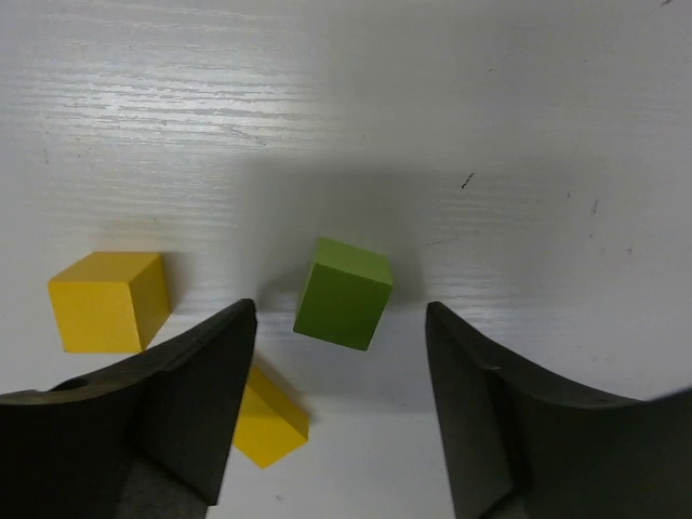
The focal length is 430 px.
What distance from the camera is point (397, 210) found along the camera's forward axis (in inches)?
5.69

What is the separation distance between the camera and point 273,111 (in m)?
0.132

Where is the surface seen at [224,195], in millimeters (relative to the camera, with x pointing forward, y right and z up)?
(141, -44, 20)

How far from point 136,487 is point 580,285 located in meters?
0.150

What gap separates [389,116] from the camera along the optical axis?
13.3 centimetres

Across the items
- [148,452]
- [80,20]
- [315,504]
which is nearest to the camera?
[148,452]

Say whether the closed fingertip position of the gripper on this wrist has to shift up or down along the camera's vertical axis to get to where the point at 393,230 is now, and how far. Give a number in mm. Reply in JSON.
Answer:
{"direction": "up", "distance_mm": 28}

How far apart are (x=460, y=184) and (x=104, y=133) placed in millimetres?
116

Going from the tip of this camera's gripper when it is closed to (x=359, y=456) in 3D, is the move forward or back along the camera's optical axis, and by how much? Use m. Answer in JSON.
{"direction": "forward", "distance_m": 0.033}

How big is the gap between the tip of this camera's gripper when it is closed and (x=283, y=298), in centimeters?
2.1

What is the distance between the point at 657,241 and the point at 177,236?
170mm

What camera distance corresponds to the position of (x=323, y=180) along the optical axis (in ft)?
0.459

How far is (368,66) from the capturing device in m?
0.128

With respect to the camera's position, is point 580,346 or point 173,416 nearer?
point 173,416

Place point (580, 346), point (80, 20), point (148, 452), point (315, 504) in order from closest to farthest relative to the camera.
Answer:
point (148, 452), point (80, 20), point (580, 346), point (315, 504)

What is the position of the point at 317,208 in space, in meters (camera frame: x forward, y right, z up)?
(0.143, -0.013, 0.016)

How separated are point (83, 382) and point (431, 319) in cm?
9.6

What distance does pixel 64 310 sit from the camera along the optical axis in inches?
5.03

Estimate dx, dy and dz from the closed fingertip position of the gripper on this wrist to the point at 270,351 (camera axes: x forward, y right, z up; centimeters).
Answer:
(1.3, -2.7, -1.8)

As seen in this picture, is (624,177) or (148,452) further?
(624,177)

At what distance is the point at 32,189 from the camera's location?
13.8 cm

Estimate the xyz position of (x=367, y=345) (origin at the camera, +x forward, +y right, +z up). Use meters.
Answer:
(0.134, 0.004, -0.028)

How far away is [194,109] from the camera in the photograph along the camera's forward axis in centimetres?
13.1

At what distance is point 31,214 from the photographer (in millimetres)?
141

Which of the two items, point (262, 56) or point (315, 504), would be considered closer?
point (262, 56)

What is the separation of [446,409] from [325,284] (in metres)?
0.049

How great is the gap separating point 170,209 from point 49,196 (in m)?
0.040
